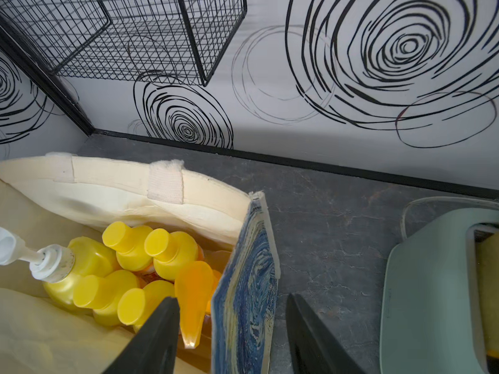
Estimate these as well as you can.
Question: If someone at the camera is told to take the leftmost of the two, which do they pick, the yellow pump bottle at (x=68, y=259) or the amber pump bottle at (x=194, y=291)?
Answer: the yellow pump bottle

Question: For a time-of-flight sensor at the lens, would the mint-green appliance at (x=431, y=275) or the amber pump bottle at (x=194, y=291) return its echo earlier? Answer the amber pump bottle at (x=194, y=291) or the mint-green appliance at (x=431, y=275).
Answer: the amber pump bottle

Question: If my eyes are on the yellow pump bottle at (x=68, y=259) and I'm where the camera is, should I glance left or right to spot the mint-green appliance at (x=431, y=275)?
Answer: right

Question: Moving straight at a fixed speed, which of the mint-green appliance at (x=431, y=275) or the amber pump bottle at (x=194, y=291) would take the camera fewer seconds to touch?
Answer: the amber pump bottle

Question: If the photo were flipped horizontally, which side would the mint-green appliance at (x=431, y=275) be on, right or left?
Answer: left

